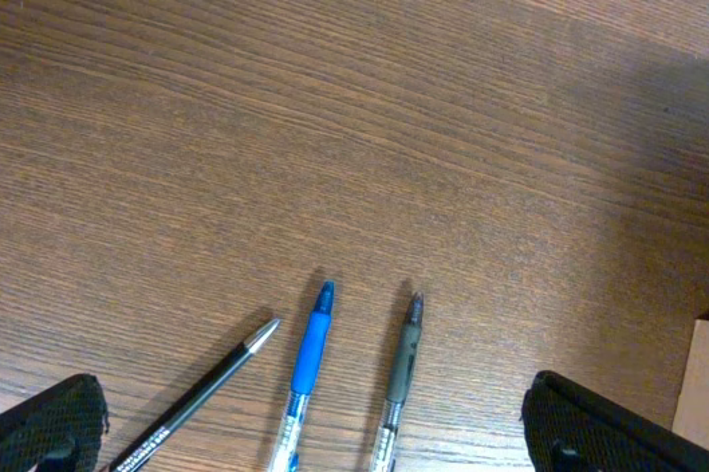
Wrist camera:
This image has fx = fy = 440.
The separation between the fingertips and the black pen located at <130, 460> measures 16 cm.
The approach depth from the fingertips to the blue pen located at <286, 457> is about 8 cm.
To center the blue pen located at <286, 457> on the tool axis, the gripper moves 2 cm left and 12 cm down.
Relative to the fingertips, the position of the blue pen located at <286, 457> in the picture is lower.
